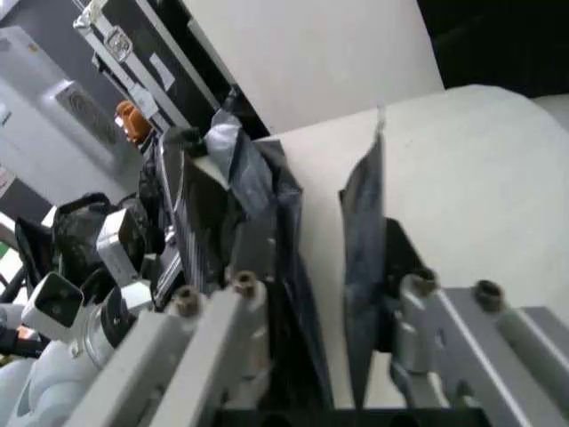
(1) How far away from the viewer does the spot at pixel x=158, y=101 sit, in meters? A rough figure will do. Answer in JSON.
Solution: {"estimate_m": 1.23}
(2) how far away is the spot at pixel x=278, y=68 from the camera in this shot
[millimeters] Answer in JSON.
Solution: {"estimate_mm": 698}
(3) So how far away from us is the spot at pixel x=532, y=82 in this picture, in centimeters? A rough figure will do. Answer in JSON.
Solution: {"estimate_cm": 35}
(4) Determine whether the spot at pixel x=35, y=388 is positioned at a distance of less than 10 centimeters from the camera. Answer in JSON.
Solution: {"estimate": false}
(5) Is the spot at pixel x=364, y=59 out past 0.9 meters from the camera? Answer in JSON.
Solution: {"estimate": false}
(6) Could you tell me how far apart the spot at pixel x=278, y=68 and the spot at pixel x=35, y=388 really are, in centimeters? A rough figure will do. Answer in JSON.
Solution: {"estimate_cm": 62}
